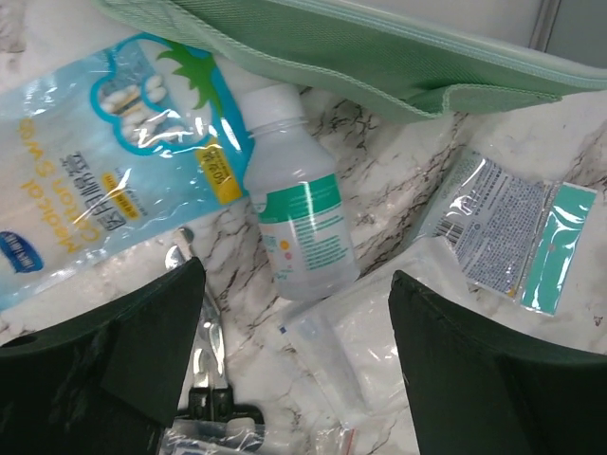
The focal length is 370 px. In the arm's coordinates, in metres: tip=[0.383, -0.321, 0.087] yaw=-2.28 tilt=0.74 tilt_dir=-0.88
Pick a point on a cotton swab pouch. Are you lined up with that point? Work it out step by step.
Cotton swab pouch: pixel (104, 161)
Going straight down, the gripper lands at: (284, 263)
Offset right in the image ≈ -0.085 m
Offset up in the image ≈ 0.048 m
Image right, in the arm's axes = (cos(yaw), sin(yaw)) = (cos(-2.28), sin(-2.28)) = (-0.651, -0.759)
Image up, in the arm's axes = (-sin(yaw), cos(yaw)) = (0.759, -0.651)
Move = offset right * image right + offset up * image up = -0.085 * (-0.651, -0.759) + 0.048 * (0.759, -0.651) = (0.092, 0.033) m
Goal = tip + move = (0.383, -0.321) + (0.092, 0.033) = (0.475, -0.288) m
Length of the move = sqrt(0.092^2 + 0.033^2) = 0.098 m
Lined up (within 0.02 m)? 0.098 >= 0.02, so no
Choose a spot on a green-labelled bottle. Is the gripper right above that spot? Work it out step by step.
Green-labelled bottle: pixel (299, 227)
Going straight down, the gripper lands at: (284, 263)
Offset right in the image ≈ 0.006 m
Offset up in the image ≈ 0.017 m
Image right, in the arm's axes = (cos(yaw), sin(yaw)) = (cos(-2.28), sin(-2.28)) = (-0.651, -0.759)
Image up, in the arm's axes = (-sin(yaw), cos(yaw)) = (0.759, -0.651)
Move = offset right * image right + offset up * image up = 0.006 * (-0.651, -0.759) + 0.017 * (0.759, -0.651) = (0.009, -0.016) m
Goal = tip + move = (0.383, -0.321) + (0.009, -0.016) = (0.392, -0.337) m
Length of the move = sqrt(0.009^2 + (-0.016)^2) = 0.018 m
Lined up (within 0.02 m)? 0.018 < 0.02, so yes
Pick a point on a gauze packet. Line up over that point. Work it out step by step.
Gauze packet: pixel (351, 351)
Going straight down, the gripper lands at: (284, 263)
Offset right in the image ≈ 0.039 m
Offset up in the image ≈ -0.058 m
Image right, in the arm's axes = (cos(yaw), sin(yaw)) = (cos(-2.28), sin(-2.28)) = (-0.651, -0.759)
Image up, in the arm's axes = (-sin(yaw), cos(yaw)) = (0.759, -0.651)
Move = offset right * image right + offset up * image up = 0.039 * (-0.651, -0.759) + (-0.058) * (0.759, -0.651) = (-0.069, 0.008) m
Goal = tip + move = (0.383, -0.321) + (-0.069, 0.008) = (0.314, -0.313) m
Length of the move = sqrt((-0.069)^2 + 0.008^2) = 0.069 m
Lined up to begin with (within 0.02 m)? 0.069 >= 0.02, so no
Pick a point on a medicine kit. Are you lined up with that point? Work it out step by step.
Medicine kit: pixel (379, 47)
Going straight down, the gripper lands at: (284, 263)
Offset right in the image ≈ 0.031 m
Offset up in the image ≈ 0.085 m
Image right, in the arm's axes = (cos(yaw), sin(yaw)) = (cos(-2.28), sin(-2.28)) = (-0.651, -0.759)
Image up, in the arm's axes = (-sin(yaw), cos(yaw)) = (0.759, -0.651)
Move = offset right * image right + offset up * image up = 0.031 * (-0.651, -0.759) + 0.085 * (0.759, -0.651) = (0.044, -0.079) m
Goal = tip + move = (0.383, -0.321) + (0.044, -0.079) = (0.427, -0.400) m
Length of the move = sqrt(0.044^2 + (-0.079)^2) = 0.090 m
Lined up (within 0.02 m)? 0.090 >= 0.02, so no
